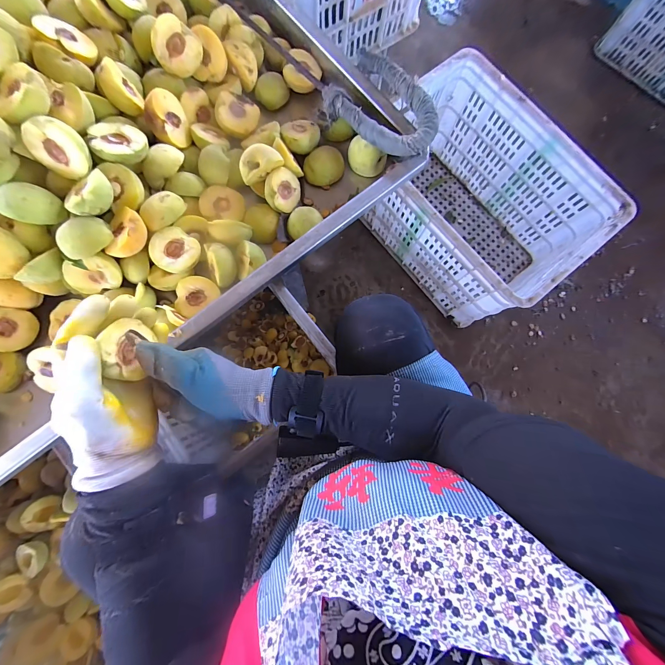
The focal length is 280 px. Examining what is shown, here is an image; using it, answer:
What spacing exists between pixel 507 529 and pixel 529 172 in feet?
2.872

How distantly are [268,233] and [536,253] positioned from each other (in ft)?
2.831

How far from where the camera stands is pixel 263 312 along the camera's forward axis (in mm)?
804

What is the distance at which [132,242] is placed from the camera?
347 millimetres

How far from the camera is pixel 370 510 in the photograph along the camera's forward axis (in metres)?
0.221

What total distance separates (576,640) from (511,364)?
0.850 m

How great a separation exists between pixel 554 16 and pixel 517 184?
33.41 inches

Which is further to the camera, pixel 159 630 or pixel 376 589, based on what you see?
pixel 159 630

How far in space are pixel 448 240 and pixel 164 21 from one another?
1.874 feet

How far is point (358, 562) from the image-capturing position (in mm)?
177

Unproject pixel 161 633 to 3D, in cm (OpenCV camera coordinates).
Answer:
(-14.7, 25.8, 24.3)

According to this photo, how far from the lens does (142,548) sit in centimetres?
25.8

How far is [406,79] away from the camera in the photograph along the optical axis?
1.282ft

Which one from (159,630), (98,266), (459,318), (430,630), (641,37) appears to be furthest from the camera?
(641,37)

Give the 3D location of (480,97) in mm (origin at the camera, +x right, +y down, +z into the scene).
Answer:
(371, -588, 709)

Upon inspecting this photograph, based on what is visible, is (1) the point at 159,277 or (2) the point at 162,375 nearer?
(2) the point at 162,375

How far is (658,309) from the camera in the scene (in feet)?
3.242

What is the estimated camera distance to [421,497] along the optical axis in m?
0.217

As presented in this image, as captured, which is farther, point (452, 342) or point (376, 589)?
point (452, 342)

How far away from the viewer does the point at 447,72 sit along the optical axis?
0.670 m

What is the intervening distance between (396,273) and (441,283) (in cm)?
14.6

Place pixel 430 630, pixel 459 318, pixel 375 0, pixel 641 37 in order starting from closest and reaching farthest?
pixel 430 630 → pixel 375 0 → pixel 459 318 → pixel 641 37

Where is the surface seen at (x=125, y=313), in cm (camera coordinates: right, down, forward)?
(-21.8, -2.0, 29.8)
